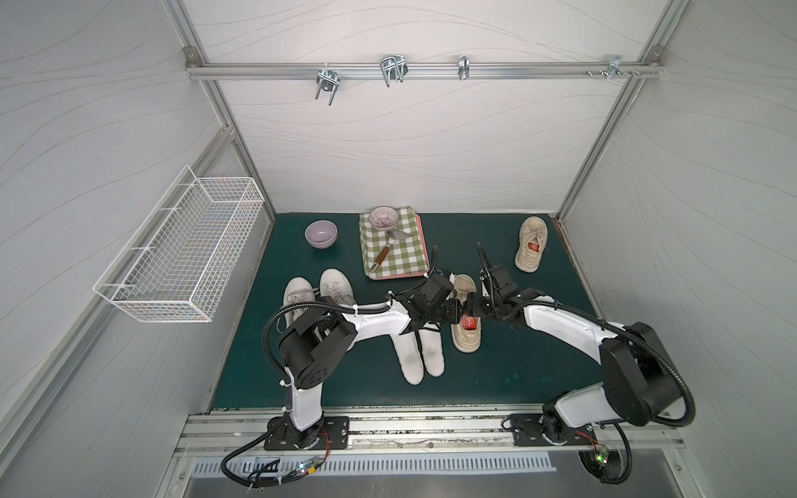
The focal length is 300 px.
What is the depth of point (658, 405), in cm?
43.8
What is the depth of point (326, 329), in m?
0.540
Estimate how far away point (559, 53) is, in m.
0.810
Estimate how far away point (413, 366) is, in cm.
85.2
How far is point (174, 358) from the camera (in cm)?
72.4
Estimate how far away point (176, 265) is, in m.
0.692
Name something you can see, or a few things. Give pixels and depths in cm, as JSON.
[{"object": "aluminium base rail", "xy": [373, 430], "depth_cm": 76.4}, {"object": "metal spatula wooden handle", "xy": [393, 234], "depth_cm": 118.3}, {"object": "pink speckled bowl on cloth", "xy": [381, 217], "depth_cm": 119.2}, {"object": "green white checkered cloth", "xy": [406, 256], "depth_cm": 110.3}, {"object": "aluminium cross rail", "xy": [194, 71], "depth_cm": 78.5}, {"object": "white wire basket", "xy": [177, 267], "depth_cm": 69.4}]
